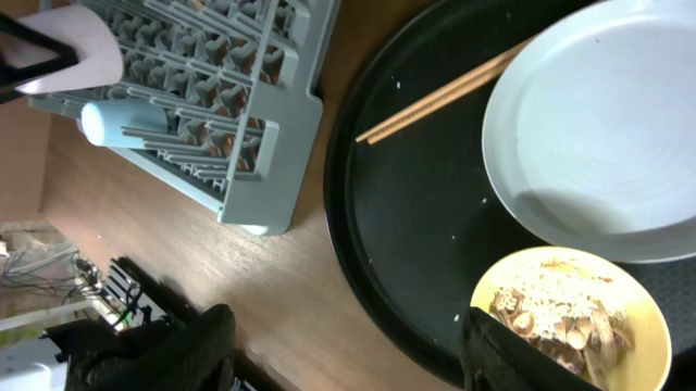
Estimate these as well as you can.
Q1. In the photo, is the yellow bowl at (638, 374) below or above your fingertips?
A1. below

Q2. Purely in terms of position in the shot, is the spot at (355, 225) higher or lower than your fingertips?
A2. higher

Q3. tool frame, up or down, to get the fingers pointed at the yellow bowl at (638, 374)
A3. down

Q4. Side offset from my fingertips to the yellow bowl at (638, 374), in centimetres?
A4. right: 19.8 centimetres

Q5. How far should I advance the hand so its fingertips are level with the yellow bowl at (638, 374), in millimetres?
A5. 94 millimetres

